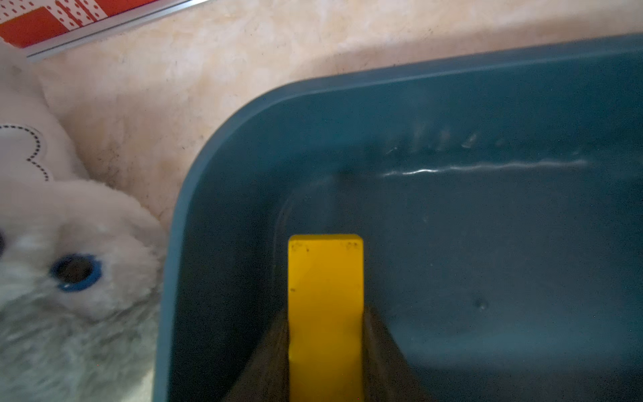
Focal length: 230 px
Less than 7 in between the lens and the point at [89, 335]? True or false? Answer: true
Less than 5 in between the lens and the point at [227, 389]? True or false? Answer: true
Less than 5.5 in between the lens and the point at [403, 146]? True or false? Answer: true
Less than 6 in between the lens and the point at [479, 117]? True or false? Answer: true
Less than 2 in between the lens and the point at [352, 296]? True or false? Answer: false
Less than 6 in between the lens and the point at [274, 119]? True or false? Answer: true
